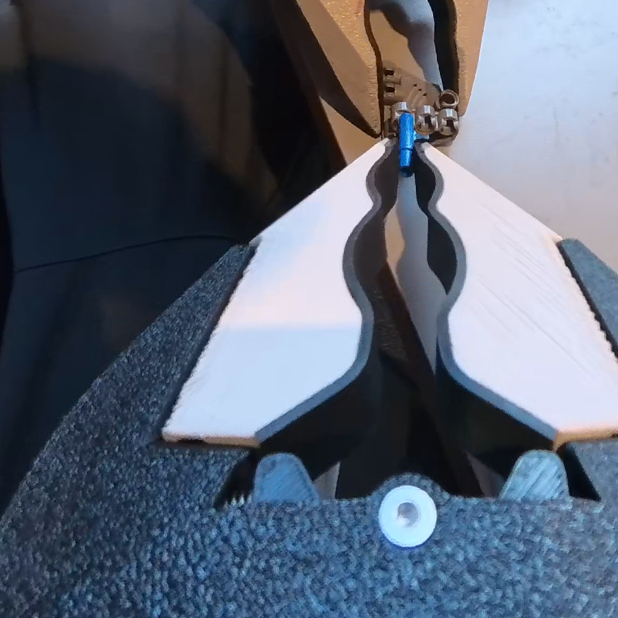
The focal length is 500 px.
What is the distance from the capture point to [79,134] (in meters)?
0.267

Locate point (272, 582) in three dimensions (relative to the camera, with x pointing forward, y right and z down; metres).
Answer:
(0.055, -0.002, 0.024)

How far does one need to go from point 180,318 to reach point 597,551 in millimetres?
65

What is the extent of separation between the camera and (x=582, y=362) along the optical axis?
70 millimetres

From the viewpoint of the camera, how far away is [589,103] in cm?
15.7

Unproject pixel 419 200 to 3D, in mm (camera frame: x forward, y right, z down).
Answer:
(129, 31, -30)

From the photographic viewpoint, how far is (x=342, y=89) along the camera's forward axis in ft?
0.497

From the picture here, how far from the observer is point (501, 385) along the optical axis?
0.069 m

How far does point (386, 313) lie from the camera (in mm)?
161

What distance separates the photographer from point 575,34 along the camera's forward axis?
0.167 meters

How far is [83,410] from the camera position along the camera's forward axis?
0.078 meters

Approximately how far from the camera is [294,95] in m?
0.286

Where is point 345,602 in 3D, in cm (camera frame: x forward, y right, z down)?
(5.3, 0.4, 2.5)
